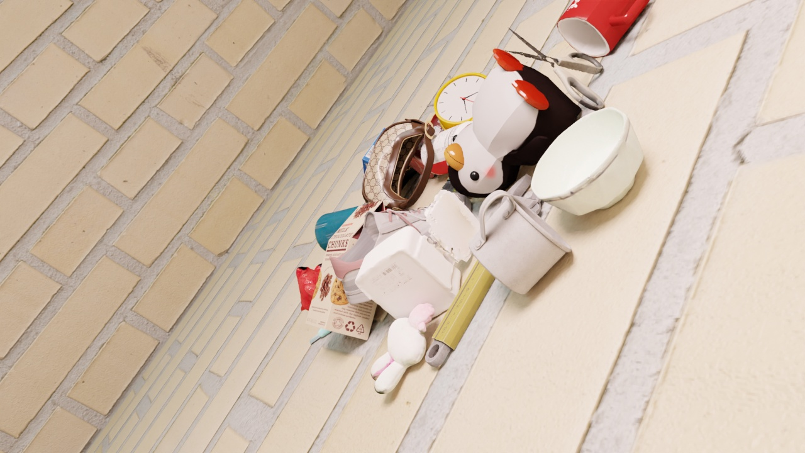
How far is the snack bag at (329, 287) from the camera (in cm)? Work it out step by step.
Opposite edges: (365, 203), (357, 338)
Physical span ≈ 20.9 cm
Apparent span = √((365 − 357)² + (338 − 203)²) = 135 px
Focal length ≈ 580 px
Depth = focal length × physical span / apparent span = 580 × 20.9 / 135 = 89.8 cm
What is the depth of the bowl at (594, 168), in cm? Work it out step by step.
Opposite edges: (626, 115), (541, 200)
Physical span ≈ 12.3 cm
Apparent span = √((626 − 541)² + (200 − 115)²) = 120 px
Depth = focal length × physical span / apparent span = 580 × 12.3 / 120 = 59.5 cm
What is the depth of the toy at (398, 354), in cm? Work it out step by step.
Opposite edges: (423, 303), (382, 394)
Physical span ≈ 12.1 cm
Apparent span = √((423 − 382)² + (394 − 303)²) = 100 px
Depth = focal length × physical span / apparent span = 580 × 12.1 / 100 = 70.2 cm
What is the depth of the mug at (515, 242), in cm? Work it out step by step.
Opposite edges: (484, 199), (552, 267)
Physical span ≈ 9.7 cm
Apparent span = √((552 − 484)² + (267 − 199)²) = 96 px
Depth = focal length × physical span / apparent span = 580 × 9.7 / 96 = 58.6 cm
